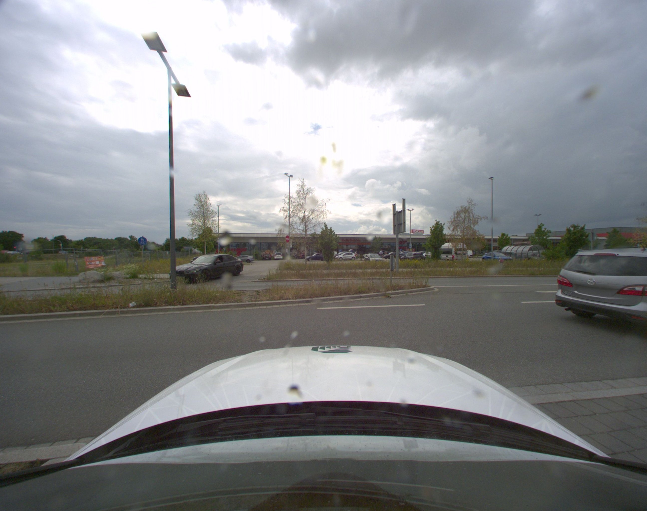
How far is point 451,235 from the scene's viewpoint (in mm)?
22825

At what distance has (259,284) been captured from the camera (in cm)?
1172

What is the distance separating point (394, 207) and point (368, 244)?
56.1m

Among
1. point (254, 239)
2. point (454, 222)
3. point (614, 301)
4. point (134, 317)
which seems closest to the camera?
point (614, 301)

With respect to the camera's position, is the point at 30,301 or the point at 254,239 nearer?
the point at 30,301

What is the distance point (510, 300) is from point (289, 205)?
62.1 feet

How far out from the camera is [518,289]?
938 cm

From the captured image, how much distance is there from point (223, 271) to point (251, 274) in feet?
8.72

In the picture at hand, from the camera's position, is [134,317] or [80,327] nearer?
[80,327]

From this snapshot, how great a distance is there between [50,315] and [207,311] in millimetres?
3525

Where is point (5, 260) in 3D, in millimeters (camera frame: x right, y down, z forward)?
(-83131, 1741, 62433)

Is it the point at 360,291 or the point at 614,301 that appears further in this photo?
the point at 360,291

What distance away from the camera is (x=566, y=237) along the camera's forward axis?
29008 mm

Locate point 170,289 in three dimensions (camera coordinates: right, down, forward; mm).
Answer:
(-4733, 1050, 7294)

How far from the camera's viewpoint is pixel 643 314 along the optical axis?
4.11 metres

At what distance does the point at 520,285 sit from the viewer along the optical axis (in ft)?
34.4

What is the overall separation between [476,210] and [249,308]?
23.4 meters

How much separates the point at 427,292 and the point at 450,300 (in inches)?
51.1

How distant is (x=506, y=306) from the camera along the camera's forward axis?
6.59m

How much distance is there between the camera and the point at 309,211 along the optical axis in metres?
21.4

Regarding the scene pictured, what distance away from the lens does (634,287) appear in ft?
13.8

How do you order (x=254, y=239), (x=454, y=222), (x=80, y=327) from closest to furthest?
(x=80, y=327) → (x=454, y=222) → (x=254, y=239)

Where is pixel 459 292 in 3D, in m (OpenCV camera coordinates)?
(4.67, 1.36, 8.57)
